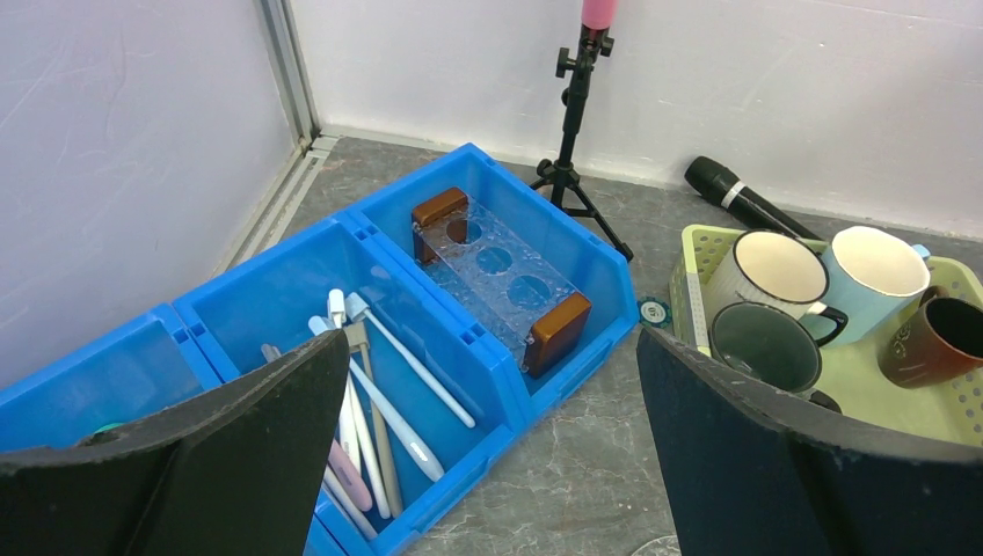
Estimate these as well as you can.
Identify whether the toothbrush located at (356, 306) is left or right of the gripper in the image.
Pretty sure it's left.

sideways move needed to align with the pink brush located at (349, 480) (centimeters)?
Should be 11.5 cm left.

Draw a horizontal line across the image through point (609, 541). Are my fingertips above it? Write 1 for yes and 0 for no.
1.

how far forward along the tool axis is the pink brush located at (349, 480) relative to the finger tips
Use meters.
About 0.047 m.

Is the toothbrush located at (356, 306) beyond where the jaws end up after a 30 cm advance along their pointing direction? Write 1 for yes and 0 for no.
0

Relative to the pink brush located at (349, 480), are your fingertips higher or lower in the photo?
In the photo, the fingertips appear higher than the pink brush located at (349, 480).

